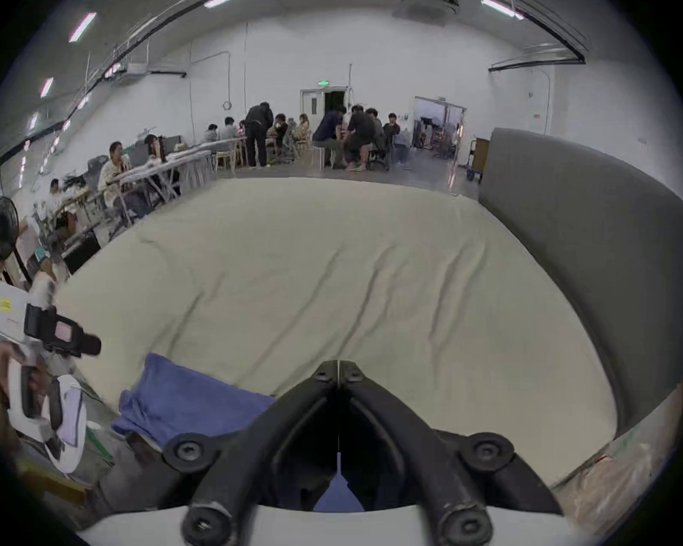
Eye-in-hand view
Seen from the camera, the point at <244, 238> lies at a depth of 0.676 m.
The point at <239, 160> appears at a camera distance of 4.330 m.
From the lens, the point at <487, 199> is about 1.056 m away.
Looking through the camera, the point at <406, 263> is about 0.586 m away.
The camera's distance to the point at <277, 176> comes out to 3.428 m.
